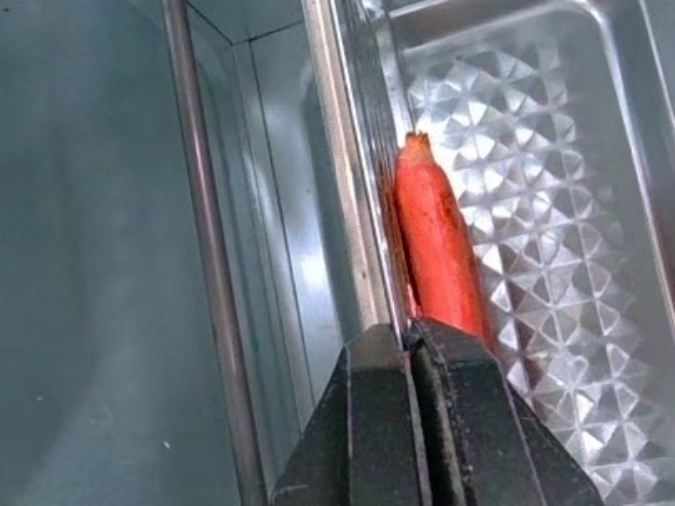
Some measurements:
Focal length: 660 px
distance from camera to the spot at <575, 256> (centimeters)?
25.5 centimeters

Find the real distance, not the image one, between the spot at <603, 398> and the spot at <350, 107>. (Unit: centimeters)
18.4 centimeters

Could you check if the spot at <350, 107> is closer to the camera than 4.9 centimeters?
no

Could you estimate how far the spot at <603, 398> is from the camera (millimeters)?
242 millimeters

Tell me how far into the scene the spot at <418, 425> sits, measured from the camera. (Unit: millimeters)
68 millimeters

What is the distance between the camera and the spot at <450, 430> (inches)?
2.6 inches

